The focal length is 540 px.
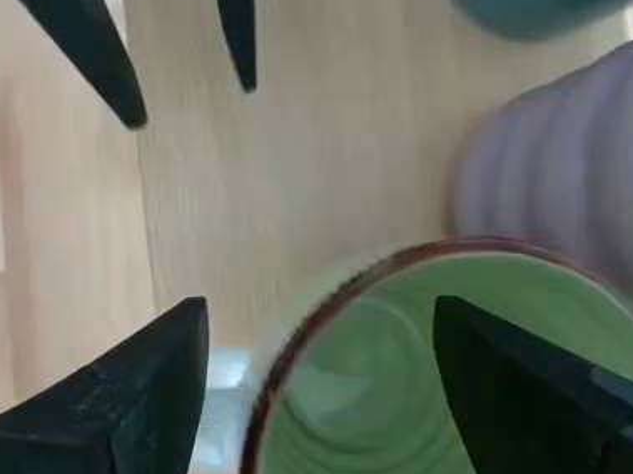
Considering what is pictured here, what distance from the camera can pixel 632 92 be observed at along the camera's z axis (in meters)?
0.122

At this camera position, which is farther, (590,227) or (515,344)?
(590,227)

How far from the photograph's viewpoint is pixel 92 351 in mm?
326

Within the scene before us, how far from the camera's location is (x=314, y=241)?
20.2cm

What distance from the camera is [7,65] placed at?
1.052ft

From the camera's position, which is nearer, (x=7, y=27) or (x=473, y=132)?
(x=473, y=132)

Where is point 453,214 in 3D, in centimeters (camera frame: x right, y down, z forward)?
(5.2, -0.9, 21.2)

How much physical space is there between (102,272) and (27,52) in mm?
145

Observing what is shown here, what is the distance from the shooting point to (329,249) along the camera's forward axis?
0.666ft

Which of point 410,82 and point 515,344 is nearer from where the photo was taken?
point 515,344

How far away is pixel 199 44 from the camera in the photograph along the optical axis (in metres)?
0.197

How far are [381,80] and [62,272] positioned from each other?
0.229 m

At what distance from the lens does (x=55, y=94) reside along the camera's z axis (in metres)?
0.325

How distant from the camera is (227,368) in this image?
0.196m

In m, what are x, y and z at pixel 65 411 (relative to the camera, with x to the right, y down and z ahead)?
(-0.029, 0.020, 0.061)

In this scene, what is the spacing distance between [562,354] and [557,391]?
0.013 metres

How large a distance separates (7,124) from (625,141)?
328mm

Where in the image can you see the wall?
[268, 379]
